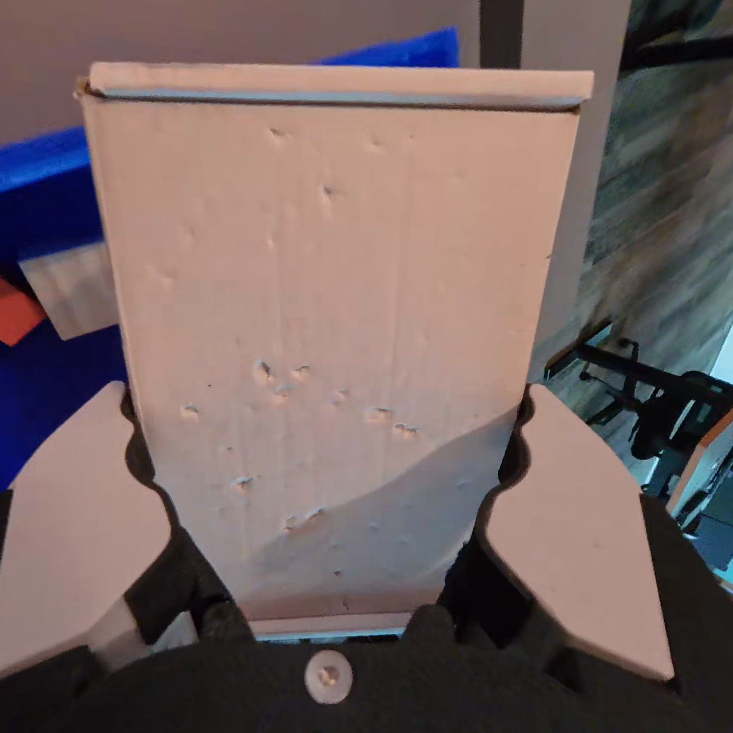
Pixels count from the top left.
Taking the surface at [118, 632] as the reference, how far behind it is the white mailer box near [326, 281] in depth? I need it in mm. Answer in JSON.

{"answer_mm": 42}

The surface at [416, 181] or the surface at [728, 323]: which one is nearer the camera? Answer in JSON.

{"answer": "surface at [416, 181]"}

Would the surface at [586, 311] be farther from the viewpoint than the surface at [355, 94]? Answer in JSON.

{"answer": true}

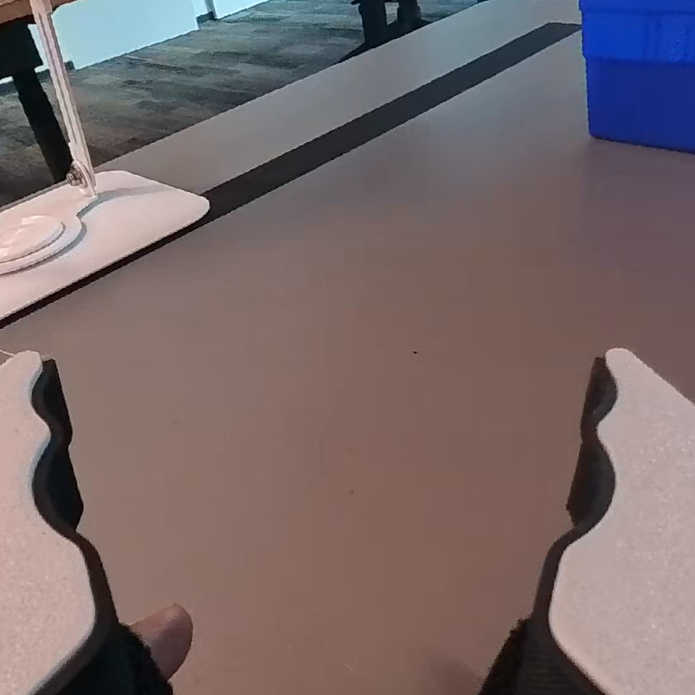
Taking the grey table near [352, 283] as the reference, how far behind it is the white stand near [2, 256] in depth? I need it in mm. Answer in JSON.

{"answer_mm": 77}

The surface at [143, 276] or the surface at [492, 485]: which one is nearer the camera? Answer in JSON.

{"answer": "surface at [492, 485]"}

Would the surface at [485, 435] be farther from the viewpoint than the surface at [387, 187]? Answer in JSON.

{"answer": false}

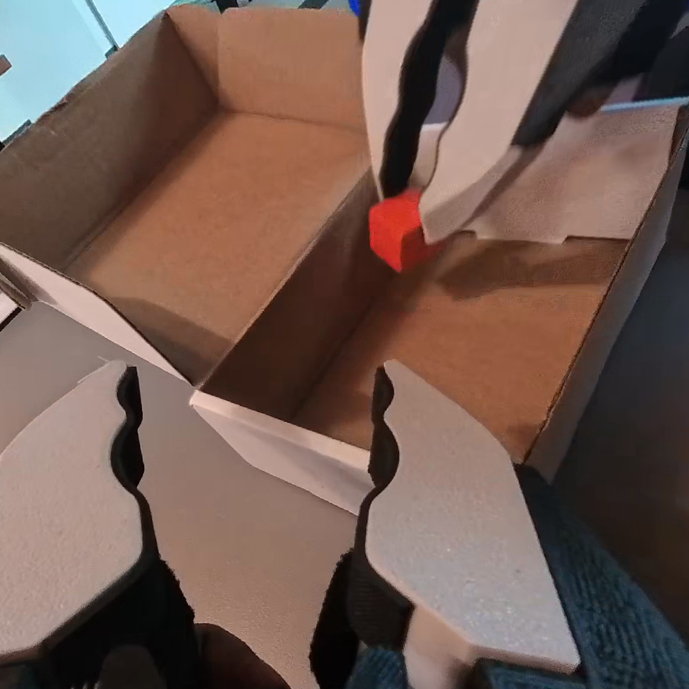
The open cardboard mailer box near [118, 145] or the surface at [3, 207]: which one is nearer the camera? Answer in JSON.

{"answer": "surface at [3, 207]"}

Would the surface at [585, 20] be farther from the viewpoint than the small red cube near [401, 234]? Answer in JSON.

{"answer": false}

